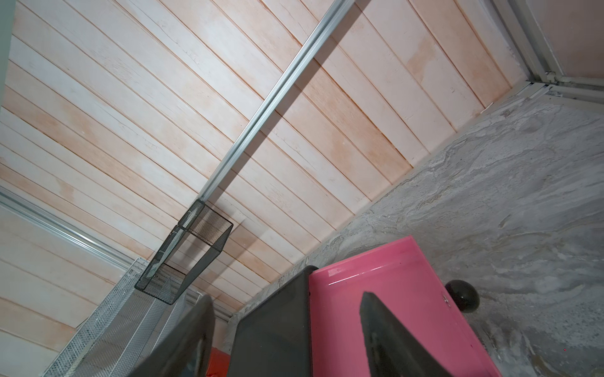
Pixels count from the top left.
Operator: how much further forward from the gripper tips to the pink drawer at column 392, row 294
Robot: Approx. 13.8 cm.
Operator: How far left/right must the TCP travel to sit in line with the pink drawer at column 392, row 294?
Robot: 14.1 cm to the right.
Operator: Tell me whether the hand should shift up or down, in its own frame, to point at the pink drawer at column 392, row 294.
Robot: Down.
